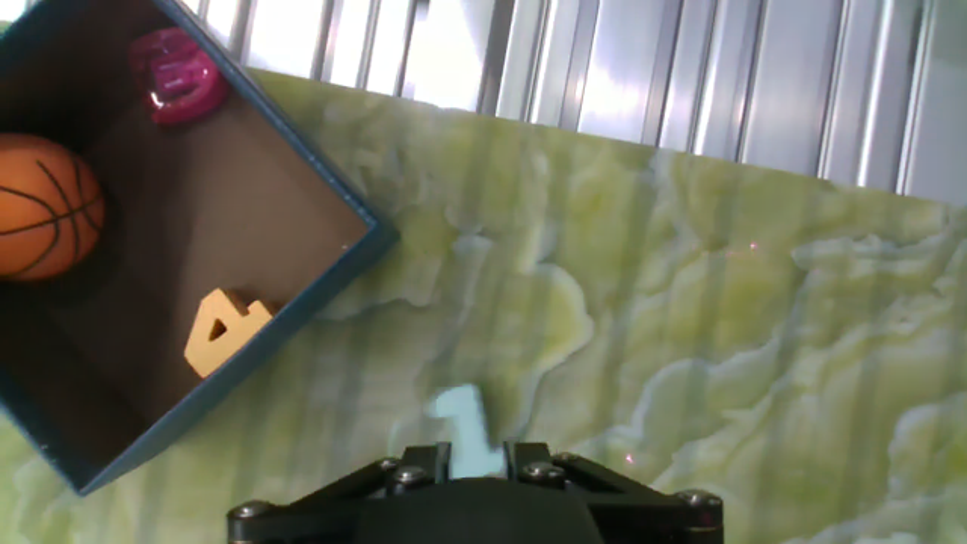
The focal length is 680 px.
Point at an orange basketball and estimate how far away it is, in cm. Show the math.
Pixel: (44, 204)
Edge pixels: (52, 142), (52, 275)
Size in the image = 275 - 142 = 133 px
Actual size ≈ 5.4 cm
Depth = focal length × actual size / size in the image = 680 × 5.4 / 133 = 27.6 cm
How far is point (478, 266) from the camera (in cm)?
32.0
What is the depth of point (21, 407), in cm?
25.0
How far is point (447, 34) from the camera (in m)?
0.324
